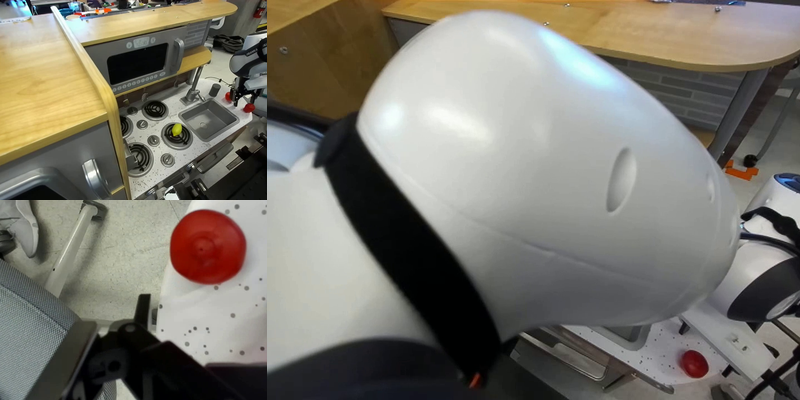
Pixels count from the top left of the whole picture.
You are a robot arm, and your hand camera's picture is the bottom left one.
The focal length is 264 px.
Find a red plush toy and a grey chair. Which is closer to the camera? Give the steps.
Red plush toy: at (207, 246), depth: about 14.0 cm
Grey chair: at (12, 318), depth: about 30.7 cm
Compare the depths: 14.0 < 30.7
Closer to the camera: red plush toy
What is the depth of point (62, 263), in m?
0.662
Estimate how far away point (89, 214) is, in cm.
67.6
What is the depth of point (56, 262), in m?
0.660
